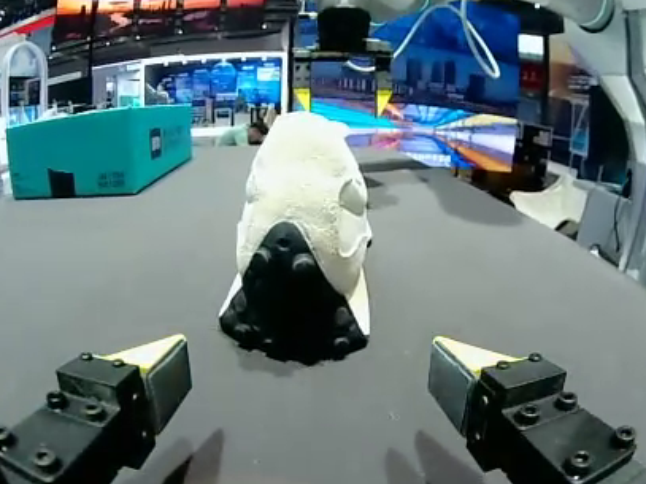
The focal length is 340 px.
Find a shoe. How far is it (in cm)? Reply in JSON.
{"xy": [302, 230], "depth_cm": 15.3}
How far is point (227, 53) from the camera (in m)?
5.04
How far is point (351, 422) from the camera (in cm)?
13.4
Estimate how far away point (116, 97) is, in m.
4.72
